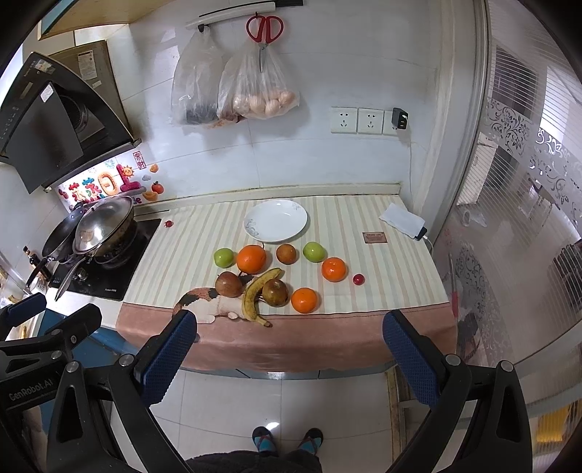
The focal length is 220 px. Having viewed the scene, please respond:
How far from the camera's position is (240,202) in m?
0.858

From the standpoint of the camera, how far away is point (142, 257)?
71.3 cm

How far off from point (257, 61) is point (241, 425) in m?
1.541

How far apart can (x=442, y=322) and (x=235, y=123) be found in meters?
0.795

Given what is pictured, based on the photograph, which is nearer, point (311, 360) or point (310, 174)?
point (311, 360)

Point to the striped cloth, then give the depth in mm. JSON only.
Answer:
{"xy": [189, 251], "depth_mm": 706}

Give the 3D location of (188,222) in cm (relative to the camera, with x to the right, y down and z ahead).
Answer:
(-38.9, -9.5, 81.2)

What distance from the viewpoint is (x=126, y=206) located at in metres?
0.679

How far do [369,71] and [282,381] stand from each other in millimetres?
1421

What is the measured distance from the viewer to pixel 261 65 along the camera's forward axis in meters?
0.451

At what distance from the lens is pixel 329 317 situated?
20.19 inches

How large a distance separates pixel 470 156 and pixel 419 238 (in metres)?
0.336

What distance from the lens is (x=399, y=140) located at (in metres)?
0.657

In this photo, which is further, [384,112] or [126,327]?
[384,112]

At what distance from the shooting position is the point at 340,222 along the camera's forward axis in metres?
0.731

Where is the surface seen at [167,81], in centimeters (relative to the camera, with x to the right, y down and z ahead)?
(-38.8, -53.2, 49.7)

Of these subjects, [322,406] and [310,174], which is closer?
[310,174]

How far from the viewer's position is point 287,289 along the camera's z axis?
541 mm
